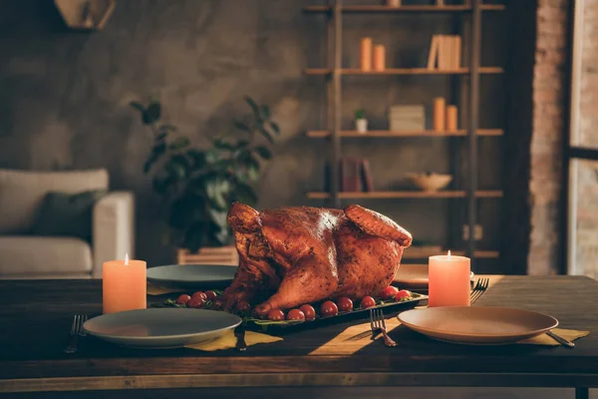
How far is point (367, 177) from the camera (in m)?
4.844
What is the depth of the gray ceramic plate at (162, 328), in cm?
142.8
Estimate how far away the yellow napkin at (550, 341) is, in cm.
142.3
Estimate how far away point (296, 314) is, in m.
1.508
